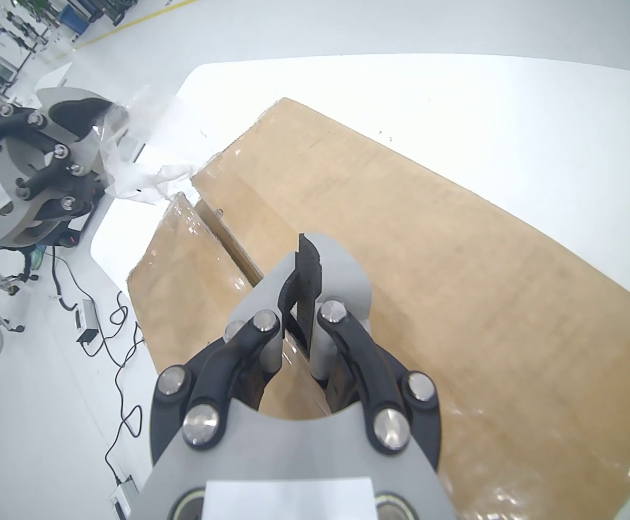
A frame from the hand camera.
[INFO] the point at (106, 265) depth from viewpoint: 55.5 centimeters
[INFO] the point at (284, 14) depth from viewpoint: 160.4 centimeters
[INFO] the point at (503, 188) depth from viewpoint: 28.0 centimeters
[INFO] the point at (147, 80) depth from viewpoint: 213.9 centimeters
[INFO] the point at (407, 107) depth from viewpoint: 35.7 centimeters
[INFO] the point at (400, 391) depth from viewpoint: 7.1 centimeters
